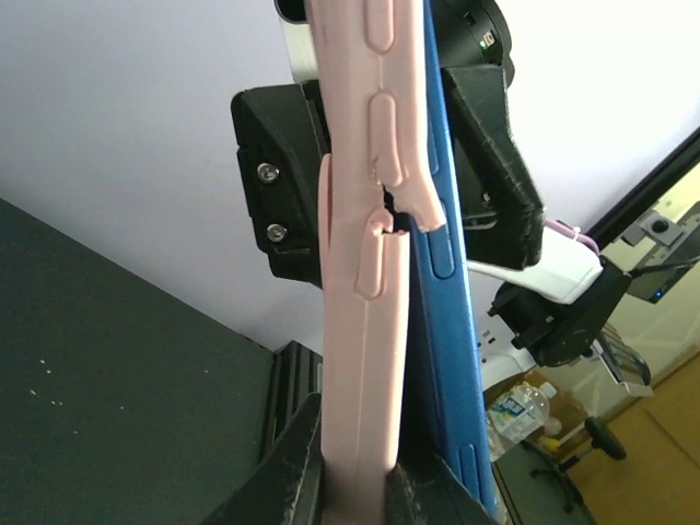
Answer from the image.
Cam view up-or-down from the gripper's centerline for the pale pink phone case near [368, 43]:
Up.
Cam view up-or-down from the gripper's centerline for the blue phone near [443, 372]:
Up.
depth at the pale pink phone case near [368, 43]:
0.054 meters.
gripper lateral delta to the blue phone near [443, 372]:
Right: 0.014 meters.
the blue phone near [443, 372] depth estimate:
0.068 meters.
